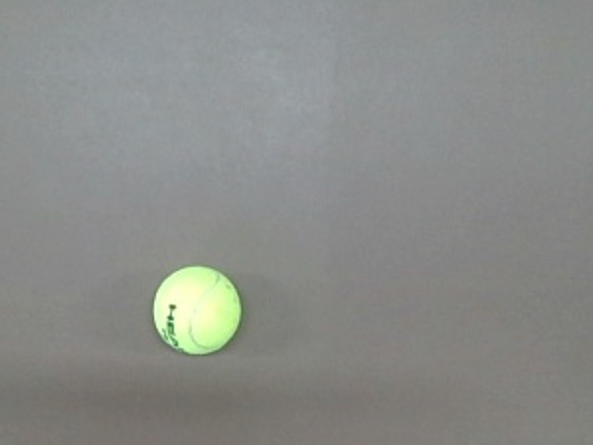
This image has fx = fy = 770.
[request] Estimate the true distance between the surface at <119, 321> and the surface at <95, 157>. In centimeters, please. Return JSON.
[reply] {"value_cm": 13.0}
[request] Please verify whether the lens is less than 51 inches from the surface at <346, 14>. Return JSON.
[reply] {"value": true}
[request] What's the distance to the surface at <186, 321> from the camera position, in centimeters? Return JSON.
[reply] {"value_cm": 54.7}
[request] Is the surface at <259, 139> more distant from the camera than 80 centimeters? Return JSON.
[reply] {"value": false}
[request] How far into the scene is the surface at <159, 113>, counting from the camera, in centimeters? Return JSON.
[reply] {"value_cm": 59.7}
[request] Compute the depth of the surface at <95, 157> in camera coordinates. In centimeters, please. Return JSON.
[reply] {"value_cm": 59.3}
